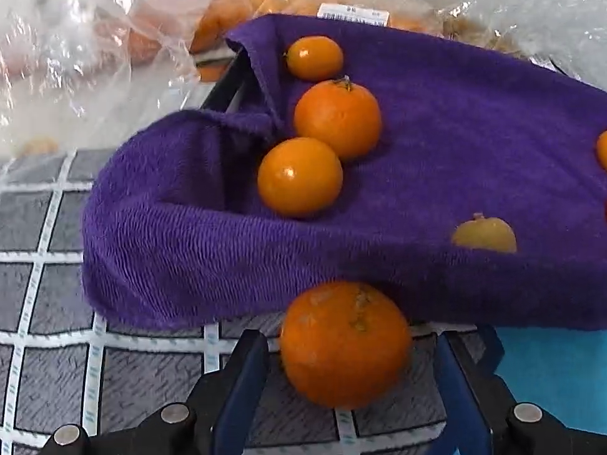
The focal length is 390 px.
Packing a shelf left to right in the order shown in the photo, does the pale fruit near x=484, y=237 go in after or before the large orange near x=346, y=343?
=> after
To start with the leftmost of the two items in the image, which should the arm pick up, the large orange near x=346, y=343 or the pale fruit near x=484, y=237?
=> the large orange
